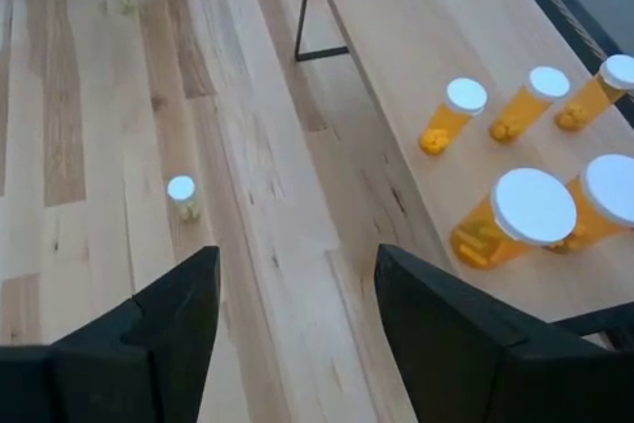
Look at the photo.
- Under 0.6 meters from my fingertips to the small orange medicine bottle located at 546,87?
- Yes
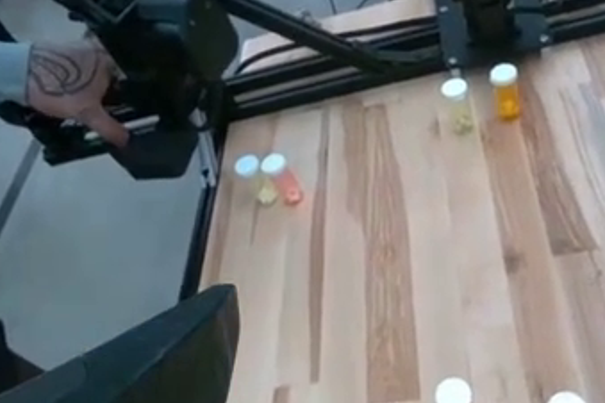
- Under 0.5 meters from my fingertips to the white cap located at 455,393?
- Yes
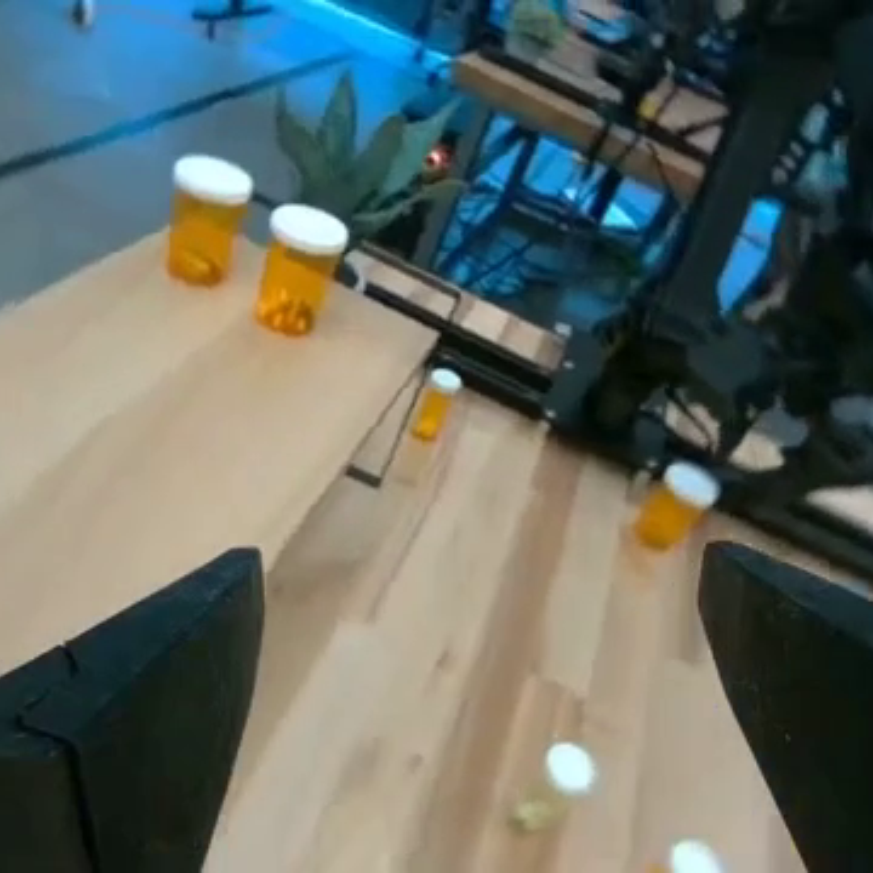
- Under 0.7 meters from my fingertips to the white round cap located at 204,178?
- Yes
